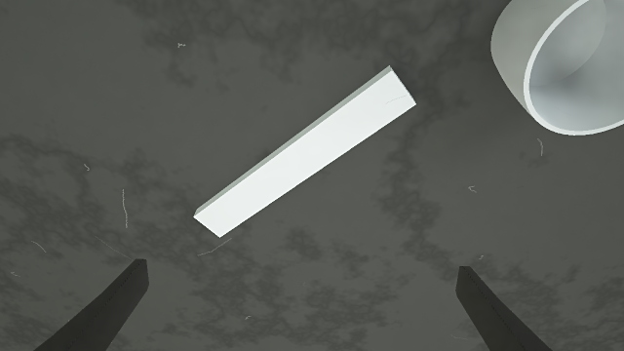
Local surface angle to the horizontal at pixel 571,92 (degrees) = 83
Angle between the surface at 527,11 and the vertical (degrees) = 6
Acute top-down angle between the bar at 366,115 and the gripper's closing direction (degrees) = 42
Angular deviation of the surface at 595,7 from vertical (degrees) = 90
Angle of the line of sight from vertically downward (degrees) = 34
